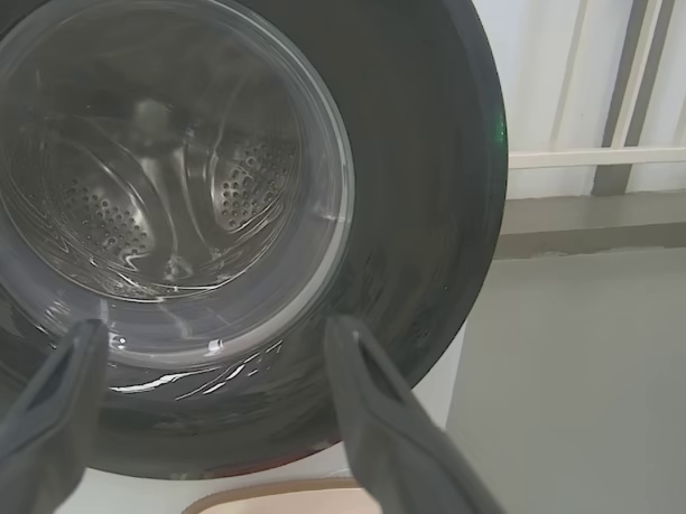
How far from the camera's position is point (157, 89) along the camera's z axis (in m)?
0.414

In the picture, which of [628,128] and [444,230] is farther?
[628,128]

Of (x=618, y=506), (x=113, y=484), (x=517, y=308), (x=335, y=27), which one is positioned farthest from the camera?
(x=517, y=308)

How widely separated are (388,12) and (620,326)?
105.6 cm

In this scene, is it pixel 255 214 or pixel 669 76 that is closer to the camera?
pixel 255 214

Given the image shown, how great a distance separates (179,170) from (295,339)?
18.1 centimetres

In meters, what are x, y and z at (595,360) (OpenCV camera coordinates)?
(0.448, 0.187, 1.121)

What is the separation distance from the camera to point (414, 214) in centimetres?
44.8

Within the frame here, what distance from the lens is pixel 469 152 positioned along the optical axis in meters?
0.416

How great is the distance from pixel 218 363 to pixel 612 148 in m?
1.595

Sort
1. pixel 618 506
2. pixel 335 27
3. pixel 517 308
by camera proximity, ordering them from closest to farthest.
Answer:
pixel 335 27 < pixel 618 506 < pixel 517 308

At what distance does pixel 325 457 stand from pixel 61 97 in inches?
17.31

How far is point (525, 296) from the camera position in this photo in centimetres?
135.0

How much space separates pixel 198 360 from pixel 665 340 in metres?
1.023

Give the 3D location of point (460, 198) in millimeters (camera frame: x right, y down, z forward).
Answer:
(84, -43, 433)

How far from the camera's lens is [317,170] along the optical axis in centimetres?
46.1

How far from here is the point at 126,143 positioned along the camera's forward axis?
435 millimetres

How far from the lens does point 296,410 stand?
50.0 centimetres

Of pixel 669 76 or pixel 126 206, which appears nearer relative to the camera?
pixel 126 206

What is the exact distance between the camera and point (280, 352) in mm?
495

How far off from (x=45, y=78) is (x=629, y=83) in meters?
1.691

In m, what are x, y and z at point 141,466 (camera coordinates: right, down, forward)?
(-0.175, 0.188, 0.465)

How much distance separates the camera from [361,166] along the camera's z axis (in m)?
0.437
